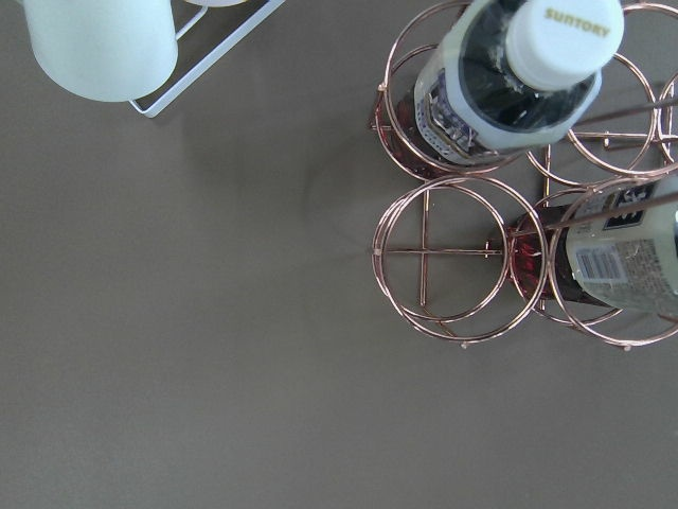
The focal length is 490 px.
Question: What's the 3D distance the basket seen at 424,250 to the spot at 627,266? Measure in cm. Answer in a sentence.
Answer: The vector from the basket seen at 424,250 to the spot at 627,266 has a length of 15.3 cm.

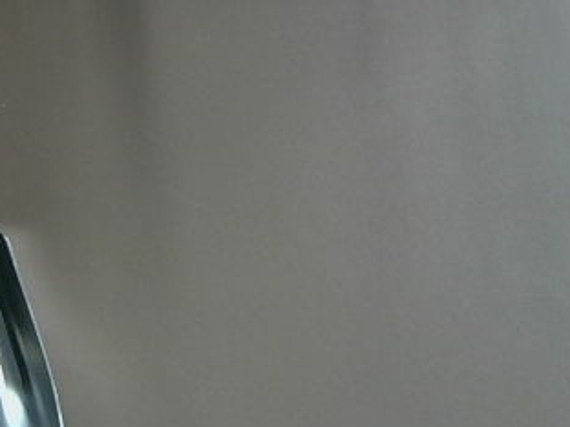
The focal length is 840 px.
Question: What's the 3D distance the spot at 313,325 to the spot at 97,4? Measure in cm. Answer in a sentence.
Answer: The vector from the spot at 313,325 to the spot at 97,4 has a length of 18.1 cm.

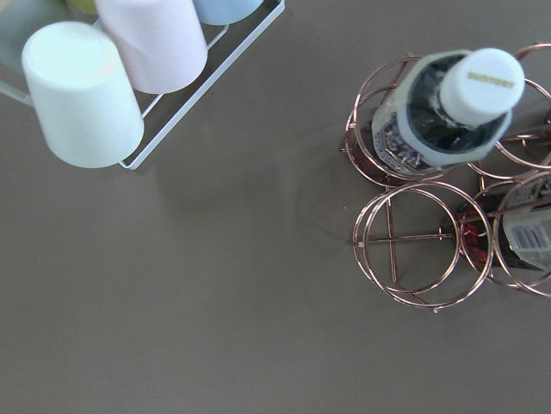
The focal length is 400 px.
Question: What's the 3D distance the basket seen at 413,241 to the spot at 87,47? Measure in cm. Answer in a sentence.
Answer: The vector from the basket seen at 413,241 to the spot at 87,47 has a length of 30.6 cm.

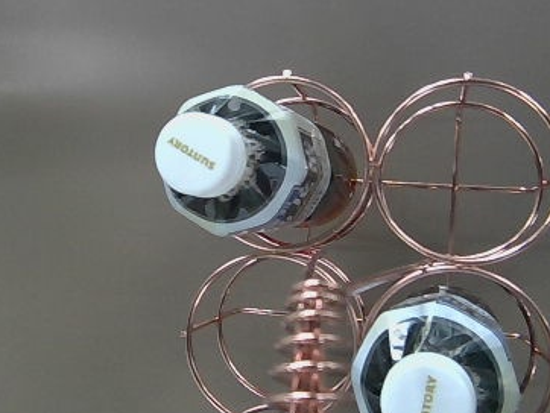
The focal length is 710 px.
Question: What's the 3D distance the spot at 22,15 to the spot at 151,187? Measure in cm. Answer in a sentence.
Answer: The vector from the spot at 22,15 to the spot at 151,187 has a length of 16.5 cm.

